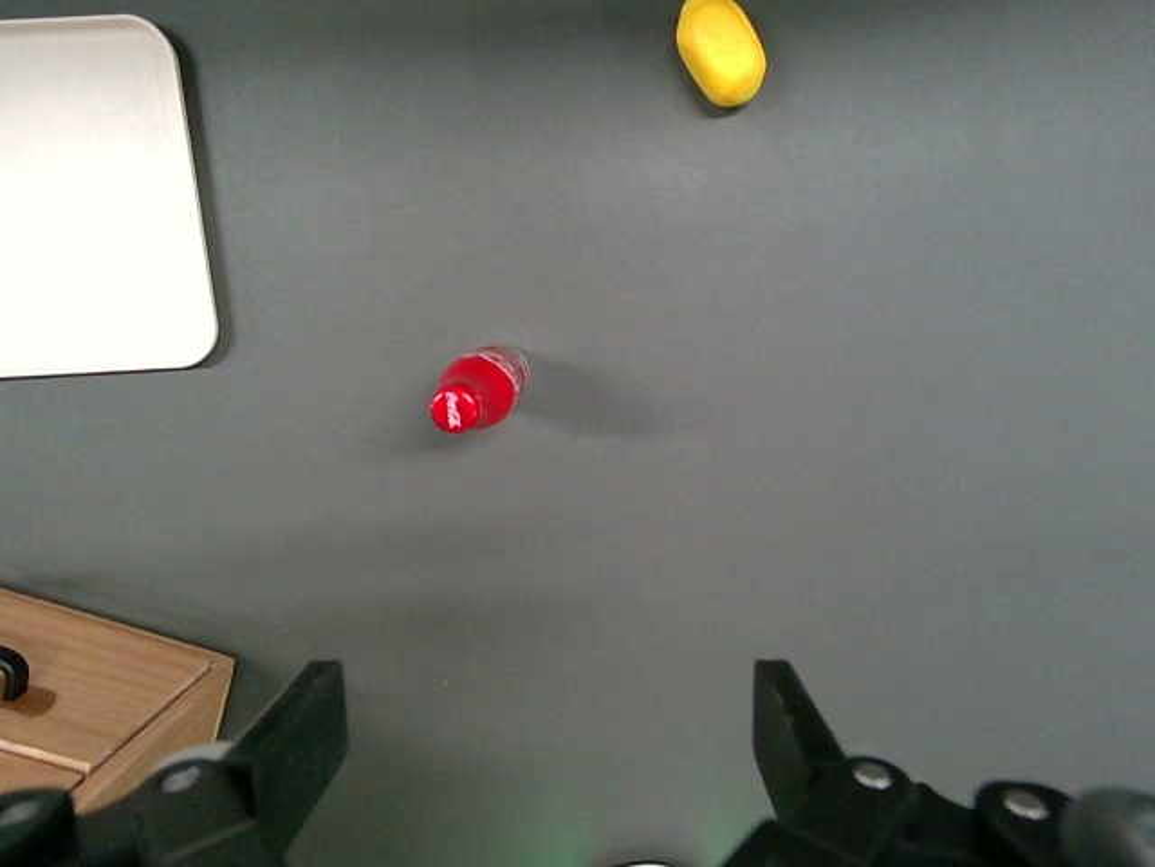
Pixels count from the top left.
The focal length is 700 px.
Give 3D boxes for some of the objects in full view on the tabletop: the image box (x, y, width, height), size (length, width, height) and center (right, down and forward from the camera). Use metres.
red bottle: [430, 347, 97, 87]; [0.045, 0.041, 0.189]; [-0.060, -0.037, 0.494] m

